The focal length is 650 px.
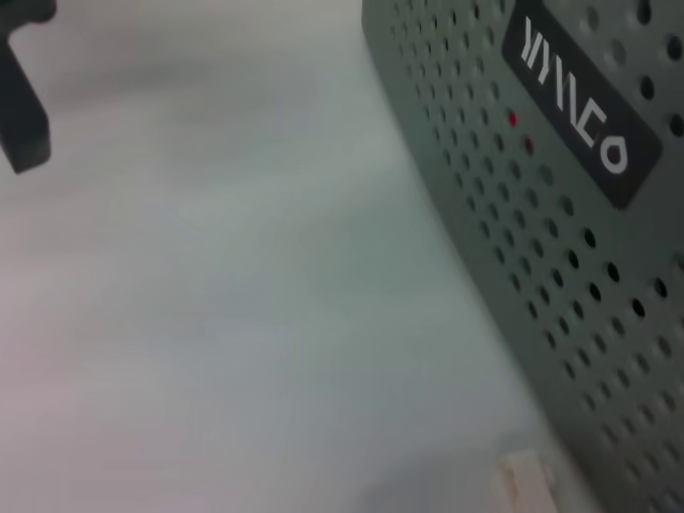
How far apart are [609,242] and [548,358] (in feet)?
0.178

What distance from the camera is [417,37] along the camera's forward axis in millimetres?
230

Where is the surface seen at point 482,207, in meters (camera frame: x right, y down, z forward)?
(0.043, -0.017, 0.209)

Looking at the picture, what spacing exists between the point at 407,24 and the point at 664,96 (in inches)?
5.11

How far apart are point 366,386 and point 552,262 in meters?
0.079

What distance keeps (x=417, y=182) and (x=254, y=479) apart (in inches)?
5.14

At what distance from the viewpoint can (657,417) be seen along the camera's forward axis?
158mm

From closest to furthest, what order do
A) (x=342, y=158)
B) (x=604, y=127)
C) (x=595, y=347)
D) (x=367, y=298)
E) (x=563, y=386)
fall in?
(x=604, y=127) < (x=595, y=347) < (x=563, y=386) < (x=367, y=298) < (x=342, y=158)

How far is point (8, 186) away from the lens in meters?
0.253

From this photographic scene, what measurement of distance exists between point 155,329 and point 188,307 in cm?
1.4

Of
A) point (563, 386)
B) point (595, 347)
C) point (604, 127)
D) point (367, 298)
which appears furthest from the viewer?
point (367, 298)

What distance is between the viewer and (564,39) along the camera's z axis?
0.149 m

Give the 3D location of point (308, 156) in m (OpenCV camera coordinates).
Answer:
(-0.017, -0.043, 0.269)

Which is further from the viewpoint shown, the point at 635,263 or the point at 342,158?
the point at 342,158

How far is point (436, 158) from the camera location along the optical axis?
0.235m

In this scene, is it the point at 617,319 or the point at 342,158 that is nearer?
the point at 617,319

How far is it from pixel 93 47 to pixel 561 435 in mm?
250

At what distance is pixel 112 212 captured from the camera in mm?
250

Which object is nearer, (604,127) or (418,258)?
(604,127)

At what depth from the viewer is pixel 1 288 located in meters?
0.232

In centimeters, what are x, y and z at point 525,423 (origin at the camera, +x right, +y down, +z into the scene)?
(5.9, 5.5, 21.9)

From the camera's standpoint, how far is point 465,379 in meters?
0.226

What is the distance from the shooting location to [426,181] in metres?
0.253
